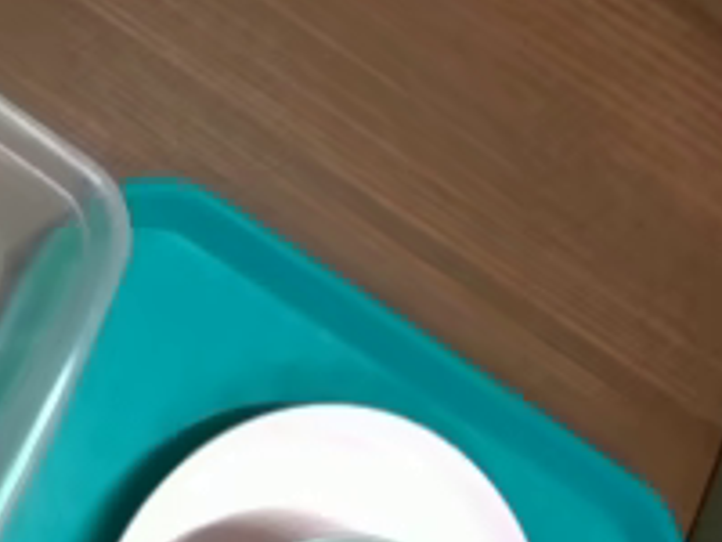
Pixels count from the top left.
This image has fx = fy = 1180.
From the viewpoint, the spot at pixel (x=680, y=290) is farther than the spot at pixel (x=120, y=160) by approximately 139 mm.
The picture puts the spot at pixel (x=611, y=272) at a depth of 525 mm.
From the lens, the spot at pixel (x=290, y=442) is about 411 mm away.
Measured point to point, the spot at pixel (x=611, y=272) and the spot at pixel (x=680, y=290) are 38 mm apart.
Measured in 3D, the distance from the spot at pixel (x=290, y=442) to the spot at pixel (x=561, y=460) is 125 mm.
